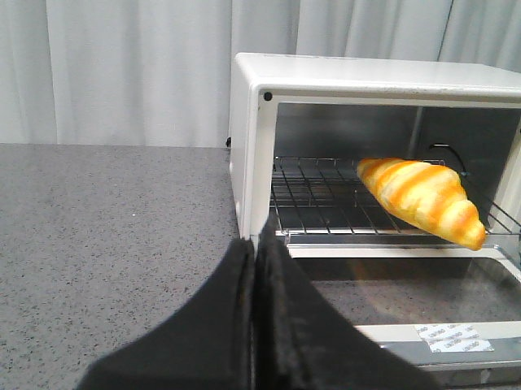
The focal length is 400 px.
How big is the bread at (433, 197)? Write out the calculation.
Actual span: about 14.0 cm
Edges: (358, 165), (478, 217)
Apparent span = sqrt((478 - 358)^2 + (217 - 165)^2) = 131 px
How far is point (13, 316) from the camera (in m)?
0.351
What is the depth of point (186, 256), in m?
0.450
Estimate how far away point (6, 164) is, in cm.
65.2
